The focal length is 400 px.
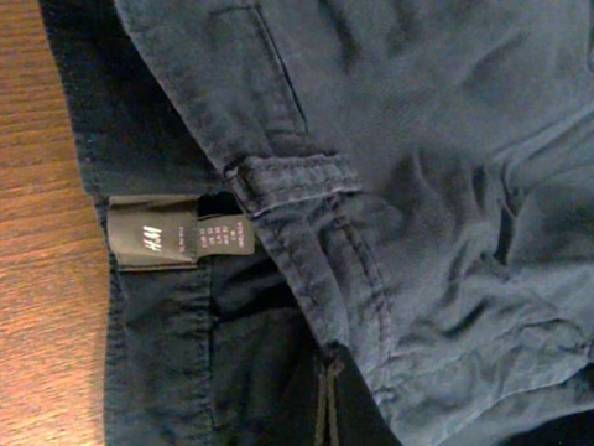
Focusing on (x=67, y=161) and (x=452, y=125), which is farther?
(x=452, y=125)

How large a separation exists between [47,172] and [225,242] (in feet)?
0.231

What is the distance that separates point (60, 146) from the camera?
15.5cm

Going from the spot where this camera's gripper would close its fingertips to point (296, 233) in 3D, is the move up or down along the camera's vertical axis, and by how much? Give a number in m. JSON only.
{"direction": "up", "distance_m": 0.030}

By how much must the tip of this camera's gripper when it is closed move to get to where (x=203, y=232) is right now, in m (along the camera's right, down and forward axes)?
(-0.040, -0.031, 0.050)

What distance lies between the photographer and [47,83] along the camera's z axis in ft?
0.499

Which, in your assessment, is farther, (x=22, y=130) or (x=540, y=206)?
(x=540, y=206)

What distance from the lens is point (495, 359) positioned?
18.3cm

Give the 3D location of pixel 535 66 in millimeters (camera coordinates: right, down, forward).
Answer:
(116, -77, 185)

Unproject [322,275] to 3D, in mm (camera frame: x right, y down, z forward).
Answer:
(8, 17, 130)

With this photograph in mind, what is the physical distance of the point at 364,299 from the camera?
0.144 m

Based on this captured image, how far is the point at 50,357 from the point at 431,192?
6.49 inches

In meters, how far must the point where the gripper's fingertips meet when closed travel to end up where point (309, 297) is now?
0.030

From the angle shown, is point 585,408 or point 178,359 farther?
point 585,408

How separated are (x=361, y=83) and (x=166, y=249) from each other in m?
0.102

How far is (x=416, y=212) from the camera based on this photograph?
6.52 inches

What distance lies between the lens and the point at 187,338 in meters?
0.154

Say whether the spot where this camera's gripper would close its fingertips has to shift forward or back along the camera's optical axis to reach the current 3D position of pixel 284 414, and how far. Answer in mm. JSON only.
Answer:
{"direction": "back", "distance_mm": 31}

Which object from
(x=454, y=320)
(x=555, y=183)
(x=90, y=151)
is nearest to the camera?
(x=90, y=151)

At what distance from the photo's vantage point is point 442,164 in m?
0.178

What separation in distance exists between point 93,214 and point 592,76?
0.245 metres

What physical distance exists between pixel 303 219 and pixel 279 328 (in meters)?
0.046

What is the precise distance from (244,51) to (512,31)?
0.128m

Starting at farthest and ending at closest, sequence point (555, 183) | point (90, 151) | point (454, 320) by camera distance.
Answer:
point (555, 183) → point (454, 320) → point (90, 151)

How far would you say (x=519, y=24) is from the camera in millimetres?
181

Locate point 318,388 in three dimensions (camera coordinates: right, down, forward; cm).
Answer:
(0.4, 3.0, 7.2)

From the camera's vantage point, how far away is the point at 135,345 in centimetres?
15.3
